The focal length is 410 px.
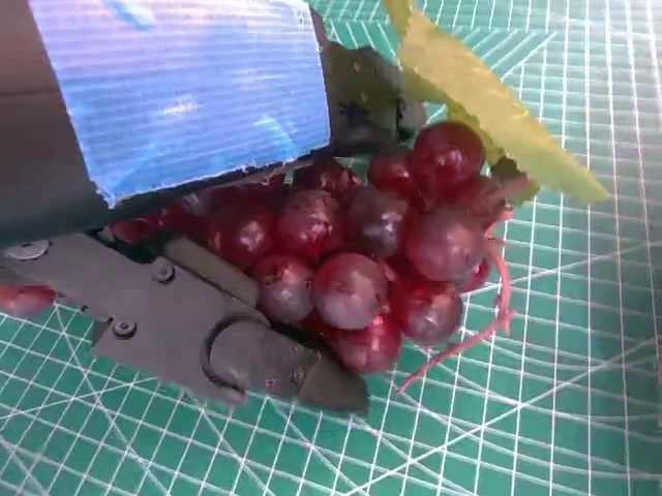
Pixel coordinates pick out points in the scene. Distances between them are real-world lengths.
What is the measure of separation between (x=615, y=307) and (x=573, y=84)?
0.132 metres

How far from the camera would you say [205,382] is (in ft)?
0.288

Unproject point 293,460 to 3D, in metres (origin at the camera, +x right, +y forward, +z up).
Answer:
(-0.012, 0.136, -0.071)

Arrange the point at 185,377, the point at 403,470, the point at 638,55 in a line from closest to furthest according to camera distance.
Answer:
the point at 185,377 < the point at 403,470 < the point at 638,55

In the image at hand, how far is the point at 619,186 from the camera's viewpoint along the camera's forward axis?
17.8 centimetres

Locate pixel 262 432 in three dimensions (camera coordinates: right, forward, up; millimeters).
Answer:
(-24, 142, -64)

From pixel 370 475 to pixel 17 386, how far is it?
14.5 centimetres

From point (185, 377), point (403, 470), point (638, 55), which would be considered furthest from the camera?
point (638, 55)

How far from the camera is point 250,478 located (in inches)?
5.31

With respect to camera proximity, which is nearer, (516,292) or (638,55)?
(516,292)

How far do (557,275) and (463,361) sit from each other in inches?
2.07

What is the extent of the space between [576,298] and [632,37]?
0.591 ft

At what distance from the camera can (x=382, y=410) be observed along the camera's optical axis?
0.141m

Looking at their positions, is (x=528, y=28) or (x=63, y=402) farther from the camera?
(x=528, y=28)

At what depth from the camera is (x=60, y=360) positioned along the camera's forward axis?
167 mm

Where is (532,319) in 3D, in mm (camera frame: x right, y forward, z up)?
(75, 150, -26)

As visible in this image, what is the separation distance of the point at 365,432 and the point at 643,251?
0.130 meters

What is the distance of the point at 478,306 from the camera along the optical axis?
0.510 feet

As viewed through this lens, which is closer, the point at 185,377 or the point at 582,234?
the point at 185,377

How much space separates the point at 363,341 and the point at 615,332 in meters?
0.100

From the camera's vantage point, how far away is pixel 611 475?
122 mm

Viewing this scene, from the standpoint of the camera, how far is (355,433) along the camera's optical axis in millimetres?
138

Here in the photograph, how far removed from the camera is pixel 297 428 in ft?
0.464
